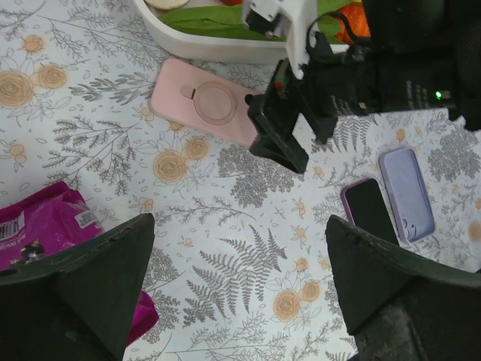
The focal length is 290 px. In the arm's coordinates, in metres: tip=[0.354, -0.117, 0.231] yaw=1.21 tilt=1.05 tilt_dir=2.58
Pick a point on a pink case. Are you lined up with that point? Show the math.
Pink case: pixel (191, 97)
Spot straight below the gripper: (176, 224)
Offset right in the picture ≈ 0.007 m
Offset up in the picture ≈ 0.154 m
Picture right, in the arm's axes = (cos(yaw), sin(yaw)) = (cos(1.21), sin(1.21)) = (0.353, 0.936)
Picture up, in the arm's axes = (-sin(yaw), cos(yaw)) = (-0.936, 0.353)
Move = offset right · picture right + offset up · picture up = 0.007 · (0.353, 0.936) + 0.154 · (-0.936, 0.353) = (-0.142, 0.061) m
Goal = tip + move = (0.354, -0.117) + (-0.142, 0.061) = (0.212, -0.056) m
Distance to move = √((-0.142)² + 0.061²) = 0.155 m
Lined up (within 0.02 m)? 0.155 ≥ 0.02, so no
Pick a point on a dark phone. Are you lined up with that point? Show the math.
Dark phone: pixel (366, 210)
Spot straight below the gripper: (176, 224)
Offset right in the picture ≈ 0.281 m
Offset up in the picture ≈ 0.025 m
Picture right, in the arm's axes = (cos(yaw), sin(yaw)) = (cos(1.21), sin(1.21)) = (0.353, 0.936)
Picture up, in the arm's axes = (-sin(yaw), cos(yaw)) = (-0.936, 0.353)
Move = offset right · picture right + offset up · picture up = 0.281 · (0.353, 0.936) + 0.025 · (-0.936, 0.353) = (0.076, 0.272) m
Goal = tip + move = (0.354, -0.117) + (0.076, 0.272) = (0.430, 0.155) m
Distance to move = √(0.076² + 0.272²) = 0.282 m
Lined up (within 0.02 m)? 0.282 ≥ 0.02, so no
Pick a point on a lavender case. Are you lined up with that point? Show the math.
Lavender case: pixel (406, 189)
Spot straight below the gripper: (176, 224)
Offset right in the picture ≈ 0.372 m
Offset up in the picture ≈ 0.063 m
Picture right, in the arm's axes = (cos(yaw), sin(yaw)) = (cos(1.21), sin(1.21)) = (0.353, 0.936)
Picture up, in the arm's axes = (-sin(yaw), cos(yaw)) = (-0.936, 0.353)
Move = offset right · picture right + offset up · picture up = 0.372 · (0.353, 0.936) + 0.063 · (-0.936, 0.353) = (0.072, 0.370) m
Goal = tip + move = (0.354, -0.117) + (0.072, 0.370) = (0.426, 0.253) m
Distance to move = √(0.072² + 0.370²) = 0.377 m
Lined up (within 0.02 m)? 0.377 ≥ 0.02, so no
